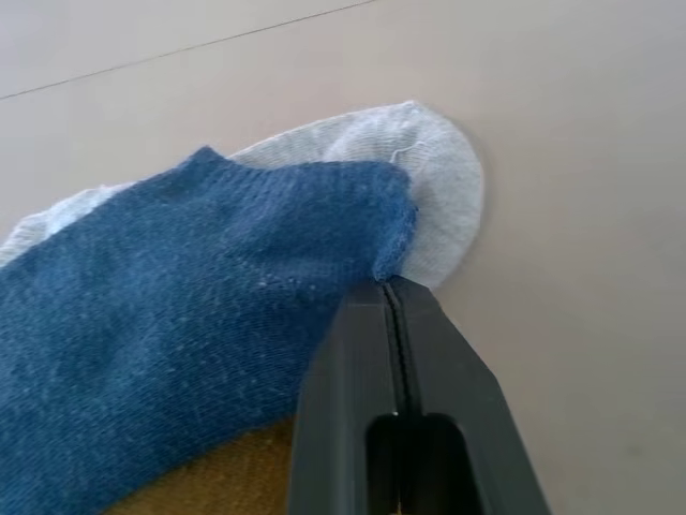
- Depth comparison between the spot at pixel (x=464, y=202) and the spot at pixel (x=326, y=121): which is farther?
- The spot at pixel (x=326, y=121).
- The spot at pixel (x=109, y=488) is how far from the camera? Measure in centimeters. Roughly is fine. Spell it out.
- Eight centimetres.
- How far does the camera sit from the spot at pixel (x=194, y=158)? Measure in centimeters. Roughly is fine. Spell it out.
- Thirteen centimetres.
